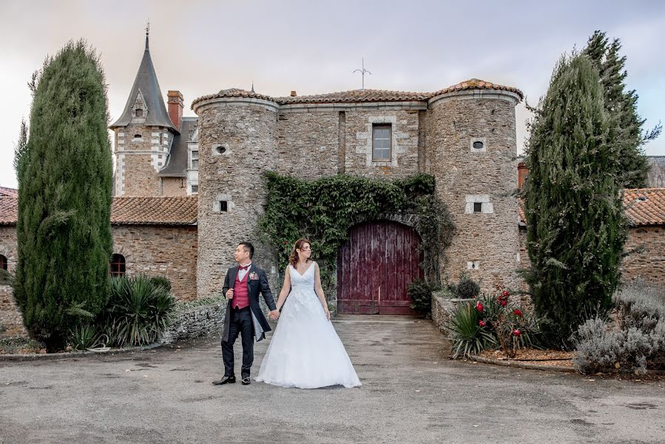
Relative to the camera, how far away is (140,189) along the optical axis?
38.2 meters

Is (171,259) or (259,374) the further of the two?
(171,259)

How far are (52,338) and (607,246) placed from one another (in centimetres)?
869

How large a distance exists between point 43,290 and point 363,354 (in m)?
5.28

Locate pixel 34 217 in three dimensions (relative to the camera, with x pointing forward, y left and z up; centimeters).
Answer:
(1034, 473, 6)

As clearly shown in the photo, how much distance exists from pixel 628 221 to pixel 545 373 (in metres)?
2.79

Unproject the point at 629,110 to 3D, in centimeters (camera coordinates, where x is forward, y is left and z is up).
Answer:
(2802, -1276, 479)

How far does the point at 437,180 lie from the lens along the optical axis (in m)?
18.0

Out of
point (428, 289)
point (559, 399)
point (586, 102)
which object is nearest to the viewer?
point (559, 399)

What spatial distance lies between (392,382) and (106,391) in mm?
3359

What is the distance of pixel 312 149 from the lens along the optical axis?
1862 cm

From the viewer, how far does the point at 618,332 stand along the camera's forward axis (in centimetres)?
837

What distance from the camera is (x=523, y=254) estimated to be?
61.8ft

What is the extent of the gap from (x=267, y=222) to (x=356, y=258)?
9.31 feet

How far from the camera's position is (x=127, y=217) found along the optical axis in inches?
779

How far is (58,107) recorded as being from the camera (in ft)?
34.8

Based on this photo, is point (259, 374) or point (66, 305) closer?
point (259, 374)

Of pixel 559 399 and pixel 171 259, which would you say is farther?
pixel 171 259

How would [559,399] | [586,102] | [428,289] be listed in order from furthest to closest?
1. [428,289]
2. [586,102]
3. [559,399]

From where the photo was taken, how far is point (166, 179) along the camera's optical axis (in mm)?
38594

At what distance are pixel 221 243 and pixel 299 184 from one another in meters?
2.69

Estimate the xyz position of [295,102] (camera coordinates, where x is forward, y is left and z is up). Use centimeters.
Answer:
(1862, 106, 342)

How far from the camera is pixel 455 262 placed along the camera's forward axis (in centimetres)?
1758
